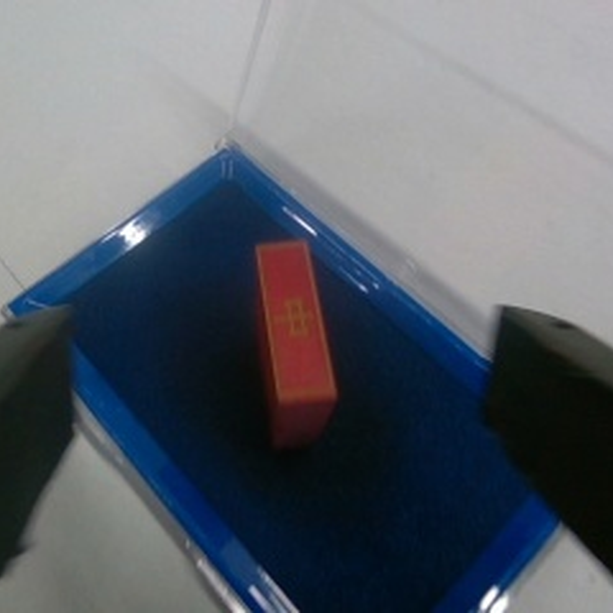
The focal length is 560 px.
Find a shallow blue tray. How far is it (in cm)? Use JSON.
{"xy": [389, 519], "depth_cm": 12.5}
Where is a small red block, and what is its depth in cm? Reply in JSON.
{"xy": [300, 376], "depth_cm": 9.7}
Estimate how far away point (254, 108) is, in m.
0.20
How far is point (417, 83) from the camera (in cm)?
20.3
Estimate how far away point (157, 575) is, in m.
0.14
